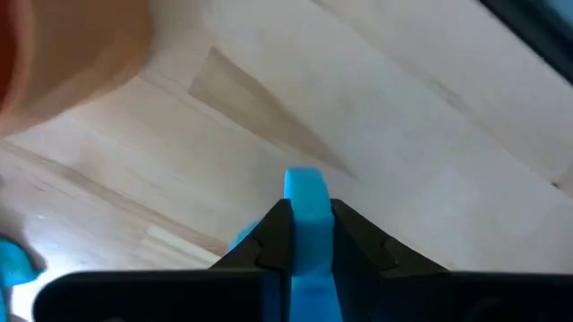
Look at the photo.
Tell me the distance between the camera and the mug at (85, 45). A rough figure will do.
Answer:
roughly 98 millimetres
what is distance between point (290, 42) and the mug at (85, 45)
A rough figure will do.
Answer:
roughly 108 millimetres
distance camera point (180, 183)
A rough figure will do.
Answer:
roughly 201 millimetres
Could you tell me how far apart point (367, 207) and point (97, 161) really are? A rough figure will do.
Answer:
roughly 192 millimetres
